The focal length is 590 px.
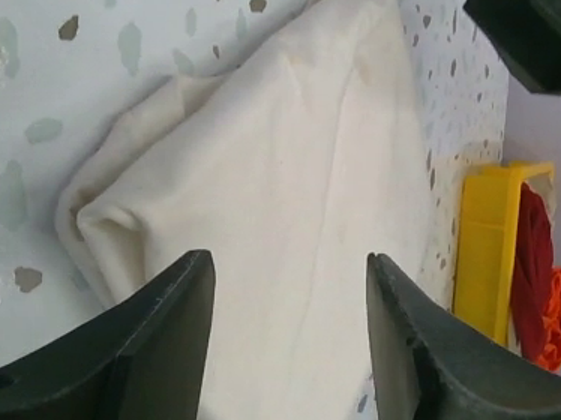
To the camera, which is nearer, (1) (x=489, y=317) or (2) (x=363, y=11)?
(2) (x=363, y=11)

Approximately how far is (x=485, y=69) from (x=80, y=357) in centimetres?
65.8

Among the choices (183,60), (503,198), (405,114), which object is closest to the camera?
(183,60)

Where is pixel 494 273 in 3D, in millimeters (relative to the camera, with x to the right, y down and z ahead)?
(228, 68, 617)

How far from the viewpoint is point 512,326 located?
0.608 m

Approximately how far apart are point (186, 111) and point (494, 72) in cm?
56.6

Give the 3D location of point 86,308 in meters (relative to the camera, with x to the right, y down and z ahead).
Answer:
(-0.071, 0.036, 0.224)

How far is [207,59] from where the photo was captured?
25.9 centimetres

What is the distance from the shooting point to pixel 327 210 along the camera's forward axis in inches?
12.61

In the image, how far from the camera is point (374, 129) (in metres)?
0.355

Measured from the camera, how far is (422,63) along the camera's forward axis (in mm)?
482

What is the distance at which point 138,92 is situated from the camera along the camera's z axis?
0.751ft

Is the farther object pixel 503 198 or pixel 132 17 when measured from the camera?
pixel 503 198

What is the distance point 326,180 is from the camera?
12.04 inches

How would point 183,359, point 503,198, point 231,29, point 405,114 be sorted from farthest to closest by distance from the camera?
point 503,198 > point 405,114 > point 231,29 > point 183,359

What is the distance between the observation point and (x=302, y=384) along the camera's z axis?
12.34 inches

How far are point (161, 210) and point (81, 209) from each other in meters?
0.028

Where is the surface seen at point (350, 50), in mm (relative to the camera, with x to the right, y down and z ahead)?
(36, -83, 296)

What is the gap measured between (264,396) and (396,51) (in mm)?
220

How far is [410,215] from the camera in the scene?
41.9cm

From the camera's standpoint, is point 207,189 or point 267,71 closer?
point 207,189

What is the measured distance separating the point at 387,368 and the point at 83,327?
1.96 inches
